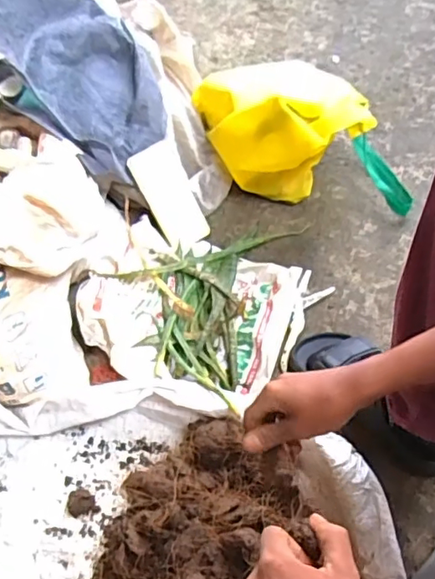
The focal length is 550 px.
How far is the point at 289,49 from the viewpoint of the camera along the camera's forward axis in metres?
1.258

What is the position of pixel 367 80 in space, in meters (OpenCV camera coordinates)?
(0.299, -0.388, 1.207)

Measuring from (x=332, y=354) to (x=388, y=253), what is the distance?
0.857 feet

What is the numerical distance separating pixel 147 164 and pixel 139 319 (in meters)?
0.271

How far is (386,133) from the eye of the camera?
1111 millimetres

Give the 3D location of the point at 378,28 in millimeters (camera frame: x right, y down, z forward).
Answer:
(332, -505, 1275)

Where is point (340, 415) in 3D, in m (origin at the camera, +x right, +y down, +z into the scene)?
(0.109, 0.116, 0.468)

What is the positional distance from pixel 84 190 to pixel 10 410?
0.338 m

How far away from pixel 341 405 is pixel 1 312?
481mm

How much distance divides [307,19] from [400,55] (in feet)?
0.690

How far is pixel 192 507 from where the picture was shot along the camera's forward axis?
0.670m

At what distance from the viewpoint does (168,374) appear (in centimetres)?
79.9

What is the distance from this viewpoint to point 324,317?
0.900 metres

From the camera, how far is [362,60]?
1233 millimetres

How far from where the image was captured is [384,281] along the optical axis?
0.931 meters

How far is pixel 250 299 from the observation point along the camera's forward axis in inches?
34.21

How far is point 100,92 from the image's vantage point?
37.80 inches
